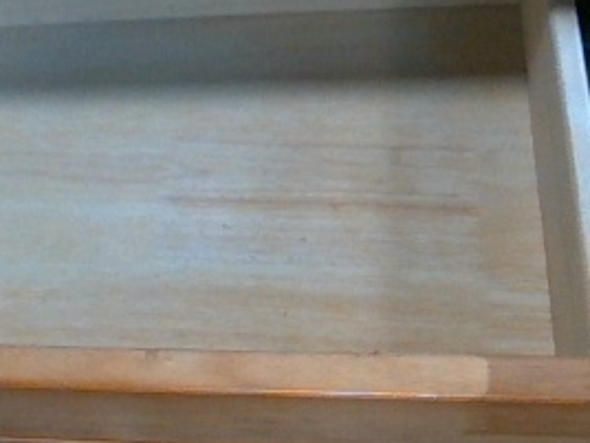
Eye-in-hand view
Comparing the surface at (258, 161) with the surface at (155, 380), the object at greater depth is the surface at (258, 161).
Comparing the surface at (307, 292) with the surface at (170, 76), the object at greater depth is the surface at (170, 76).
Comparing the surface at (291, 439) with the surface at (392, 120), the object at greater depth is the surface at (392, 120).
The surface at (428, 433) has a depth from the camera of 25.2 cm.
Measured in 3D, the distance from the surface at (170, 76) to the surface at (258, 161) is 8.0 cm.
